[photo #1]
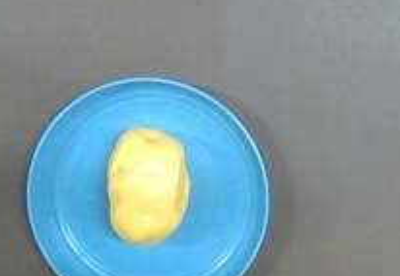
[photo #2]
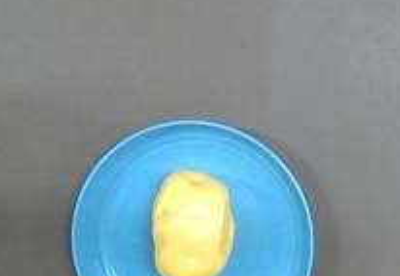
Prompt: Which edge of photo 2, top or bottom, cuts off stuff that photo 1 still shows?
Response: Bottom.

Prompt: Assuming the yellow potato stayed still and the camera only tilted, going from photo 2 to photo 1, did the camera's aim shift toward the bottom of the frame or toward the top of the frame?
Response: Toward the bottom of the frame.

